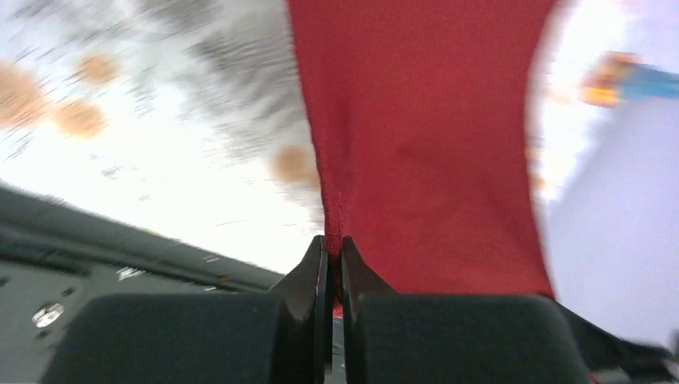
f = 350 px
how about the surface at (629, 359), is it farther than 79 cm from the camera nope
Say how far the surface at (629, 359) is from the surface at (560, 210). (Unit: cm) 50.5 cm
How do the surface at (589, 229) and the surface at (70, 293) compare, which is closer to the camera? the surface at (70, 293)
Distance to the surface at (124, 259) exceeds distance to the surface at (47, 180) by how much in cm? 5.3 cm
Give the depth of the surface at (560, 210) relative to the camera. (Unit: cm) 80.8 cm
